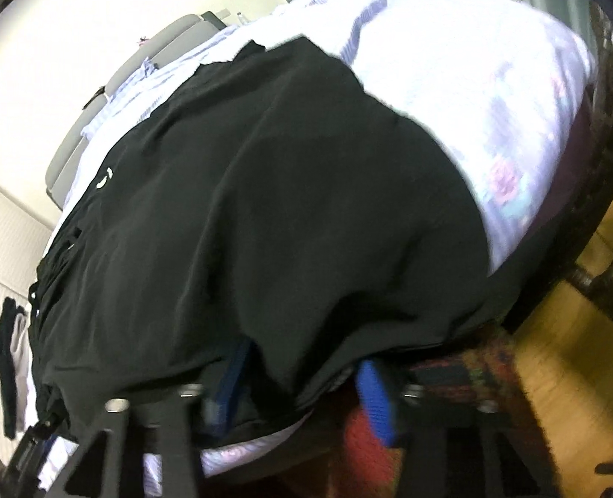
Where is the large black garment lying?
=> On the bed
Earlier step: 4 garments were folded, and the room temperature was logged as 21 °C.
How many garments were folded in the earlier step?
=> In the earlier step, 4 garments were folded.
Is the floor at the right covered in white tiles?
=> No, the floor at the right is yellowish-brown and looks like wood.
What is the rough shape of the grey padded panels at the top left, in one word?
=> Rectangular
Estimate depth: the spot at pixel (256,213). Tell me briefly.
=> Roughly 11.0 centimetres.
